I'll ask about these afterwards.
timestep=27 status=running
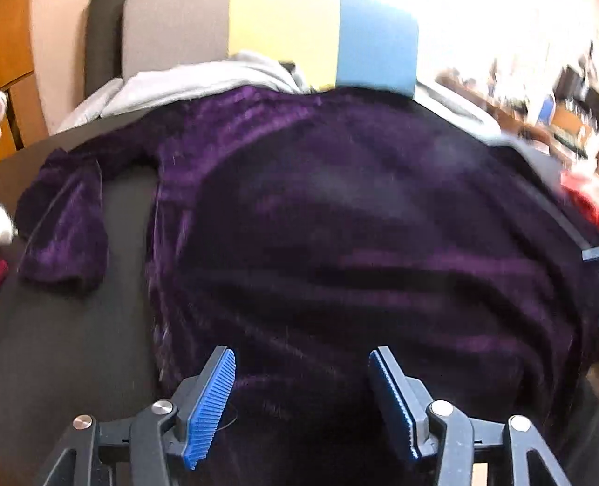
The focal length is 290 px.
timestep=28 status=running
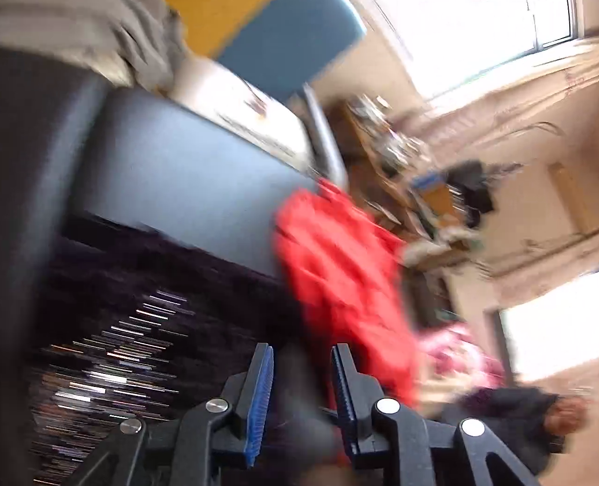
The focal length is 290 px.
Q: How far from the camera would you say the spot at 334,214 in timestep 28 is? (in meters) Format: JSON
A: {"value_m": 0.656}
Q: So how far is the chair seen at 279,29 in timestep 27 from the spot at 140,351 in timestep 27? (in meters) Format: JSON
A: {"value_m": 1.022}
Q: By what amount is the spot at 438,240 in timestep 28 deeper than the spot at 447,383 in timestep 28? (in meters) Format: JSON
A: {"value_m": 0.990}
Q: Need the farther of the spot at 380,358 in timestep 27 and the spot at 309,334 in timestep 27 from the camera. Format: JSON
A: {"value": "spot at 309,334 in timestep 27"}
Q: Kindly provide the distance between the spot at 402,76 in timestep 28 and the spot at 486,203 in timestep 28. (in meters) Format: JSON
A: {"value_m": 1.659}
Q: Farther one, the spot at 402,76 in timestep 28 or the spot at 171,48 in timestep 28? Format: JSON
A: {"value": "spot at 402,76 in timestep 28"}
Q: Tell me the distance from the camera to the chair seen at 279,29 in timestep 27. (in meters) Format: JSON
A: {"value_m": 0.778}
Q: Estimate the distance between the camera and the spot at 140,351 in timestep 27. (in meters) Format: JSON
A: {"value_m": 0.141}
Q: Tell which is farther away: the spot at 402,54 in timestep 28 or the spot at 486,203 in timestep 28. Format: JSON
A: {"value": "spot at 486,203 in timestep 28"}
